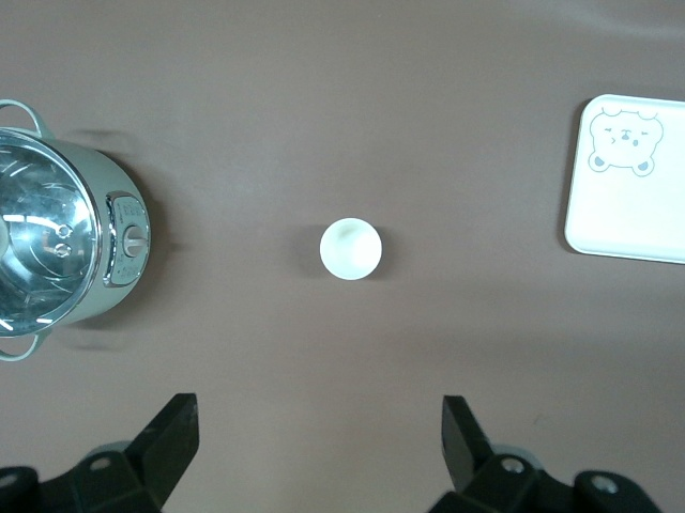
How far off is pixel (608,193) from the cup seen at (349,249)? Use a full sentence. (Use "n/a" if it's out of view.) The direct distance between the cup seen at (349,249) and pixel (608,193) works out to 37.7 centimeters.
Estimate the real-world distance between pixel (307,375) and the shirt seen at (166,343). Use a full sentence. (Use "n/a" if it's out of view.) n/a
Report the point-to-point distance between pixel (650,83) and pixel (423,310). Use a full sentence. The distance of pixel (650,83) from pixel (423,310) is about 44.7 centimeters.
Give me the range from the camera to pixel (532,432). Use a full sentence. From the lens, pixel (532,432) is about 62.1 centimeters away.
